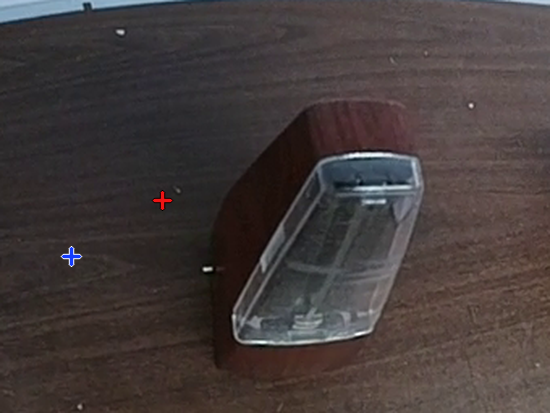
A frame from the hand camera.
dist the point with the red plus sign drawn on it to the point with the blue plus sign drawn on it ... 7.5 cm
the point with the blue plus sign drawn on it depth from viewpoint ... 35.1 cm
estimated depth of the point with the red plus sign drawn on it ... 37.8 cm
